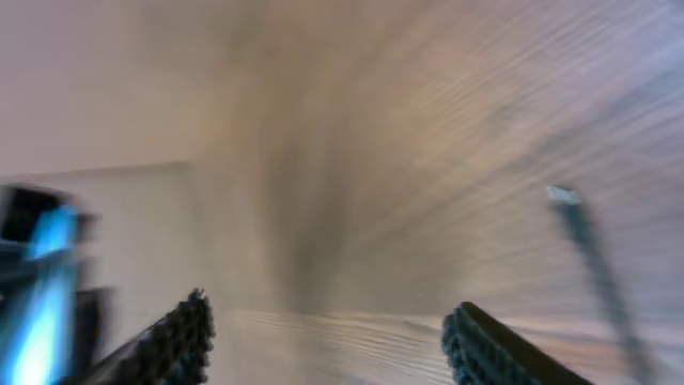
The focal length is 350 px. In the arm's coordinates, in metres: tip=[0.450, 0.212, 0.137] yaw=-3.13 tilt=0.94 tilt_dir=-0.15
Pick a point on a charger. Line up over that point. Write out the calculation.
Charger: at (566, 198)
Where the gripper would land: (567, 210)
Offset right in the image ≈ -0.002 m
Offset up in the image ≈ 0.006 m
Image right, in the arm's axes = (cos(yaw), sin(yaw)) = (cos(-3.13), sin(-3.13)) = (-1.000, -0.012)
Image up, in the arm's axes = (-sin(yaw), cos(yaw)) = (0.012, -1.000)
Move = offset right * image right + offset up * image up = -0.002 * (-1.000, -0.012) + 0.006 * (0.012, -1.000) = (0.002, -0.006) m
Goal = tip + move = (0.450, 0.212) + (0.002, -0.006) = (0.452, 0.206) m
Distance to move = sqrt(0.002^2 + (-0.006)^2) = 0.006 m
Lined up already (within 0.02 m)? 0.006 < 0.02, so yes
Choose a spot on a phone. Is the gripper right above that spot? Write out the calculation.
Phone: at (43, 299)
Where the gripper would land: (567, 210)
Offset right in the image ≈ -0.134 m
Offset up in the image ≈ -0.038 m
Image right, in the arm's axes = (cos(yaw), sin(yaw)) = (cos(-3.13), sin(-3.13)) = (-1.000, -0.012)
Image up, in the arm's axes = (-sin(yaw), cos(yaw)) = (0.012, -1.000)
Move = offset right * image right + offset up * image up = -0.134 * (-1.000, -0.012) + (-0.038) * (0.012, -1.000) = (0.134, 0.040) m
Goal = tip + move = (0.450, 0.212) + (0.134, 0.040) = (0.584, 0.252) m
Distance to move = sqrt(0.134^2 + 0.040^2) = 0.140 m
Lined up (within 0.02 m)? 0.140 >= 0.02, so no
